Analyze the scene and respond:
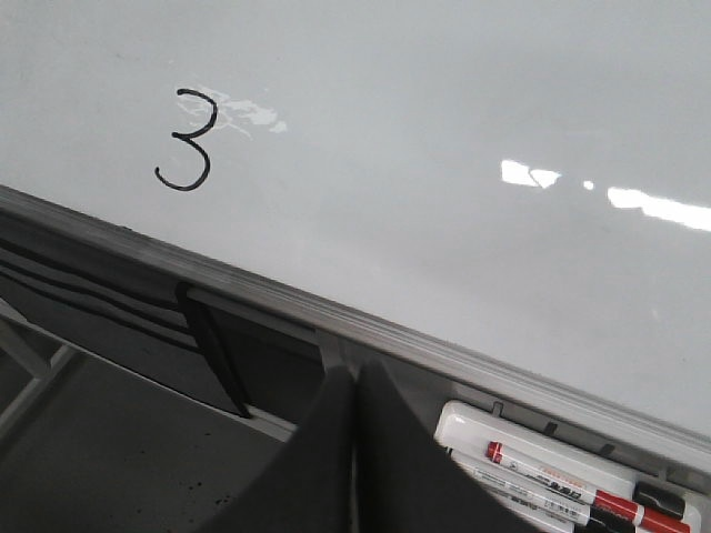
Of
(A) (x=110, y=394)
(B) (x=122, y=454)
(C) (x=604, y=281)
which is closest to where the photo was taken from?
(C) (x=604, y=281)

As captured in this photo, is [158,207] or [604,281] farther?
[158,207]

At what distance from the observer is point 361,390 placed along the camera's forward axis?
0.099 meters

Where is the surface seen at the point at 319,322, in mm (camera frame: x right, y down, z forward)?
(-25, 42, 335)

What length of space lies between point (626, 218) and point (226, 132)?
0.753ft

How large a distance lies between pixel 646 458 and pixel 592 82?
19.7 centimetres

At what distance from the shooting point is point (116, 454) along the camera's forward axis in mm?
1148

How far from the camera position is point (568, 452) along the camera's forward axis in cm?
41.6

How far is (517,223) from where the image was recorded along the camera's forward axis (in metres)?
0.282

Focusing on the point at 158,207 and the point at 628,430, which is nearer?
the point at 628,430

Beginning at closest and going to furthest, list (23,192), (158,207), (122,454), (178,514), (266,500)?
(266,500)
(158,207)
(23,192)
(178,514)
(122,454)

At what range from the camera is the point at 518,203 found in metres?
0.280

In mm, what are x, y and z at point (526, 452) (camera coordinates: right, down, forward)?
(126, 150, 417)

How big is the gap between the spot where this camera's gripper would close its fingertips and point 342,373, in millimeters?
14

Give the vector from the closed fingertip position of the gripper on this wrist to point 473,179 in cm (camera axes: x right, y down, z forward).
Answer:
(5.9, -7.2, 16.9)

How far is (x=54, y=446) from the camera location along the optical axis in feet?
3.825

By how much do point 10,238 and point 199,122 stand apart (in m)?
0.318

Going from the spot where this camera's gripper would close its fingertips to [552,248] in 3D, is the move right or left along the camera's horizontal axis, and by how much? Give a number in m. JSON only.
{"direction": "right", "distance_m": 0.098}

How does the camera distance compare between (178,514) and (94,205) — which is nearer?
(94,205)

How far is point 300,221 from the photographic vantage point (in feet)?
1.083

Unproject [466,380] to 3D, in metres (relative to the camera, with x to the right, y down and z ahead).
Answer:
(0.060, 0.071, 0.307)

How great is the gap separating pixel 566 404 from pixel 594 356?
3.0 centimetres

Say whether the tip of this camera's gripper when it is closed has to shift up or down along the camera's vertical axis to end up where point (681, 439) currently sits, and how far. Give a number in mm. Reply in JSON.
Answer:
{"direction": "down", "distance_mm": 61}

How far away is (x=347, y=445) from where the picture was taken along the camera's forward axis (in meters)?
0.082

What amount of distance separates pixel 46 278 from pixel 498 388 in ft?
1.672

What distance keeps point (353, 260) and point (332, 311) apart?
3.6 centimetres

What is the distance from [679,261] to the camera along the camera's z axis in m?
0.259
